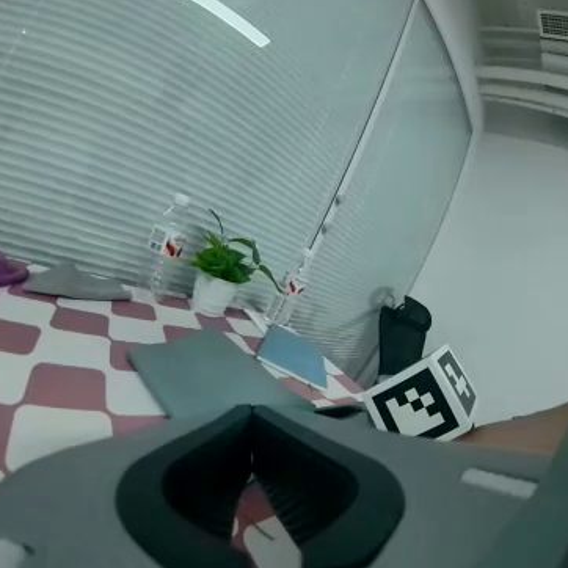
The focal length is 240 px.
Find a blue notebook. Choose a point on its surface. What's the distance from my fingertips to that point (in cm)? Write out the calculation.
Where the fingertips would meet: at (267, 400), depth ≈ 11.0 cm
Blue notebook: at (284, 349), depth ≈ 52.5 cm
Ahead = object depth − fingertip depth = 52.5 − 11.0 = 41.5 cm
Right of the fingertips ≈ 6.8 cm
Down from the fingertips ≈ 7.8 cm
Distance = √(ahead² + right² + down²) = √(41.5² + 6.8² + 7.8²) = 42.8 cm
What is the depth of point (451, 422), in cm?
13.1
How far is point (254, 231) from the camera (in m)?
0.658
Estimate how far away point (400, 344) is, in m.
1.261
